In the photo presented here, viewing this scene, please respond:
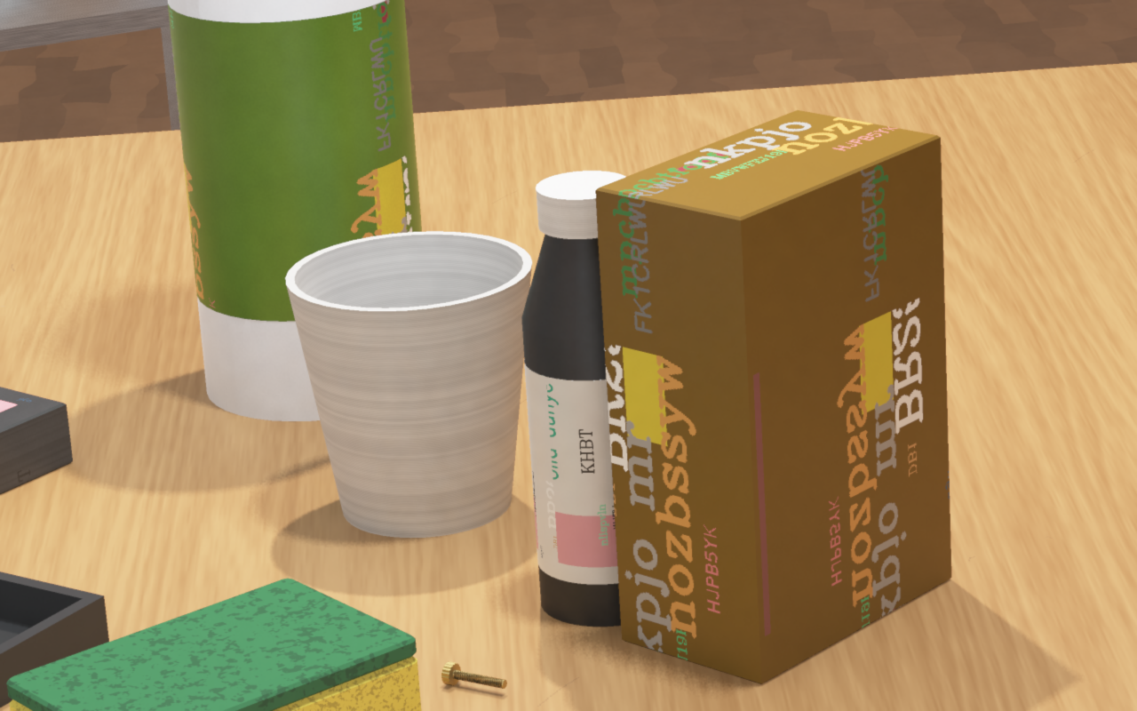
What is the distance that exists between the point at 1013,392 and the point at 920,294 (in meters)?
0.212

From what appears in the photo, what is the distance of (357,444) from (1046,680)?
0.861 feet

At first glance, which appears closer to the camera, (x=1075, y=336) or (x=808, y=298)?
(x=808, y=298)

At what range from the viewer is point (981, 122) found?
1.675 meters

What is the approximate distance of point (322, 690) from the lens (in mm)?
1064

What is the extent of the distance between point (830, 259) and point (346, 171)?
0.283 meters

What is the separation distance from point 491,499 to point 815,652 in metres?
0.162

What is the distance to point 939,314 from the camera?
1148mm

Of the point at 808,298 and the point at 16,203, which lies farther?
the point at 16,203

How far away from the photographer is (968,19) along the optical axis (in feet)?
14.088

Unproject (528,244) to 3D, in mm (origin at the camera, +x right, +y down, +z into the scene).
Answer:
(-17, -47, 1542)

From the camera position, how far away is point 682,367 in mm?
1097

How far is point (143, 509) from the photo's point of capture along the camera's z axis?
50.49 inches

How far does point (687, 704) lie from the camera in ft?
3.625

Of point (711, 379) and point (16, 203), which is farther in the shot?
point (16, 203)

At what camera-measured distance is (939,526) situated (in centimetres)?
117.1

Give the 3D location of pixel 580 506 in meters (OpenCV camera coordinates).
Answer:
(0.004, 0.048, 1.150)

